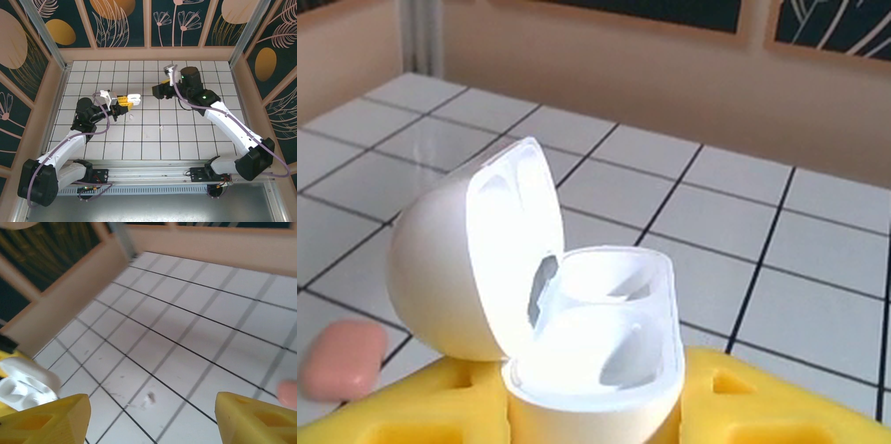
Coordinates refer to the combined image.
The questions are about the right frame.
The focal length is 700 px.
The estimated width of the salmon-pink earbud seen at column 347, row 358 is 5 centimetres.
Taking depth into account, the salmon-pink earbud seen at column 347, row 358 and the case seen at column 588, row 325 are 39 centimetres apart.
